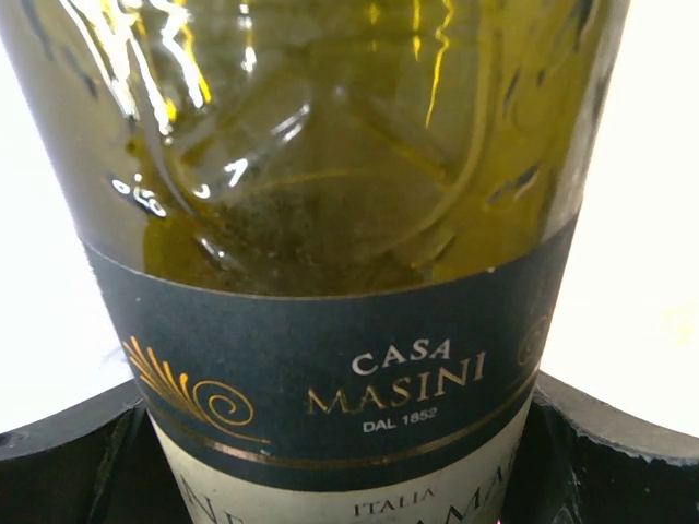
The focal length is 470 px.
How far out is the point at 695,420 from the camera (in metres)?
0.295

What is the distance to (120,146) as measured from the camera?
57mm

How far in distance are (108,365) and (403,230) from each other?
48.3cm

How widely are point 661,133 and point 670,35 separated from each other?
0.243 ft

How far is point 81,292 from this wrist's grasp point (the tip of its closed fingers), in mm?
515

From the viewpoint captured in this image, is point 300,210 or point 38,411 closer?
point 300,210

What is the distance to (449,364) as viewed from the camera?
0.060 metres

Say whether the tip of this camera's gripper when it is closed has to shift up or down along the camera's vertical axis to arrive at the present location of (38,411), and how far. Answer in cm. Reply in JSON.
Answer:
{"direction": "down", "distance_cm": 14.4}

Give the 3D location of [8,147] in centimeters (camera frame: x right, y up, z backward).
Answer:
(-34.2, 11.5, -49.0)

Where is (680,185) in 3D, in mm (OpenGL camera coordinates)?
(234, 54, -314)

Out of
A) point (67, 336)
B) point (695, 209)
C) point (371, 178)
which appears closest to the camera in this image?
point (371, 178)

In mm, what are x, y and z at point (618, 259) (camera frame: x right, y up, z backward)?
(200, 2, -336)

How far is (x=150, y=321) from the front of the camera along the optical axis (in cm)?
6.2

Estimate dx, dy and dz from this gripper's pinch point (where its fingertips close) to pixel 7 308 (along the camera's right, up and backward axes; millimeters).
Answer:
(-362, -23, -365)

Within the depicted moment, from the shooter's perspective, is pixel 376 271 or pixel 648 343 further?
pixel 648 343

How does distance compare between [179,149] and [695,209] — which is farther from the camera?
[695,209]

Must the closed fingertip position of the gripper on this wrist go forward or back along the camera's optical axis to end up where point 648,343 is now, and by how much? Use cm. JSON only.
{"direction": "forward", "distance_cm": 16.9}

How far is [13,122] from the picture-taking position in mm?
485

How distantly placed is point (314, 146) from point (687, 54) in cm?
38.8

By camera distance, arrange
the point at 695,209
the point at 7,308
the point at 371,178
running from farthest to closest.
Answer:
the point at 7,308 → the point at 695,209 → the point at 371,178

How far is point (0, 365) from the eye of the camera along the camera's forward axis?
0.517m

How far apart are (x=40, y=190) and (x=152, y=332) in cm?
55.0

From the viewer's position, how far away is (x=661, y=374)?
1.017 ft

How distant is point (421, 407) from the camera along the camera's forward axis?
0.061 m

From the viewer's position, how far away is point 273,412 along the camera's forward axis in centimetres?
6.2

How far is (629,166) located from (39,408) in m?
0.645
